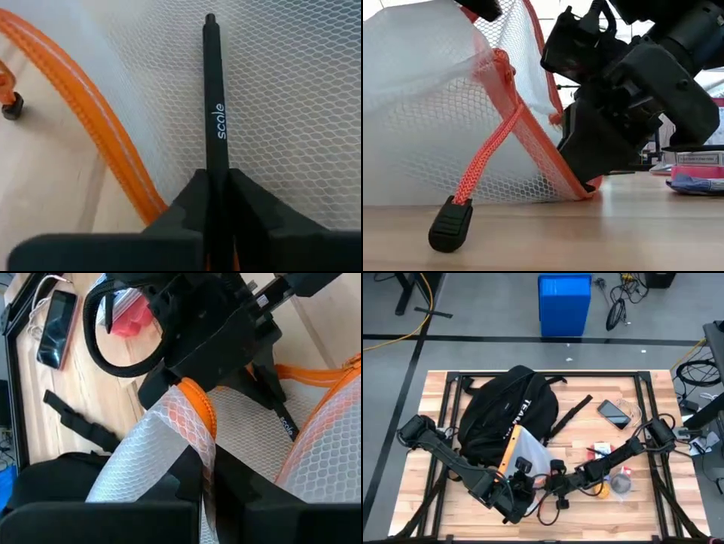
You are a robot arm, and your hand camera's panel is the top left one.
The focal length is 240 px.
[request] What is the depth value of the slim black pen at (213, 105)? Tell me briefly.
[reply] 111mm, roughly.
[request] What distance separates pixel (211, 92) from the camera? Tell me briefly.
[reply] Close to 114mm.
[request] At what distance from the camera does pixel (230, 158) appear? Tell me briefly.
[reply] Close to 107mm.
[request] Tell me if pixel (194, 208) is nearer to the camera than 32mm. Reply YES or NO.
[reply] NO
